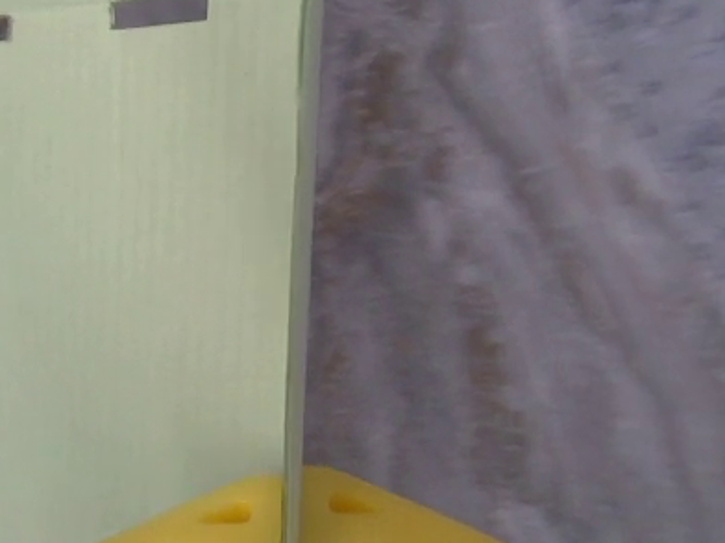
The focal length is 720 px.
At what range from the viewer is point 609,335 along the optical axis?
1.532ft

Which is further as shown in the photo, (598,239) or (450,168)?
(598,239)

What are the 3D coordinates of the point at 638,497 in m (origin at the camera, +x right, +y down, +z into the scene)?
(0.156, 0.129, 0.439)

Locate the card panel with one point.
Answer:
(52, 307)

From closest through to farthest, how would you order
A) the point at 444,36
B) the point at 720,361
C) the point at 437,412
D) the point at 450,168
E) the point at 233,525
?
the point at 233,525 → the point at 437,412 → the point at 450,168 → the point at 444,36 → the point at 720,361

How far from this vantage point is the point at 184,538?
0.240ft

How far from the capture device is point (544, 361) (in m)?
0.44

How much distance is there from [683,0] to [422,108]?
202 mm

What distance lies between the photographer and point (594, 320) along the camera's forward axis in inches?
18.30

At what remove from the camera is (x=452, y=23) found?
0.48m

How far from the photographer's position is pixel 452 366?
0.40 m

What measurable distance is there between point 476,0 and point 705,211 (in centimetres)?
22.2

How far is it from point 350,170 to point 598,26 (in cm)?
26.3

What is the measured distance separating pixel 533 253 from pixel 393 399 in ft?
0.46

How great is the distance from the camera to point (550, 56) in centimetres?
52.2

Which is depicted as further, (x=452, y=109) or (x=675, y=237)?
(x=675, y=237)

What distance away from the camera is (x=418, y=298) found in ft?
1.33

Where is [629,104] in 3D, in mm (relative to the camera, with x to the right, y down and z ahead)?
(196, -125, 554)
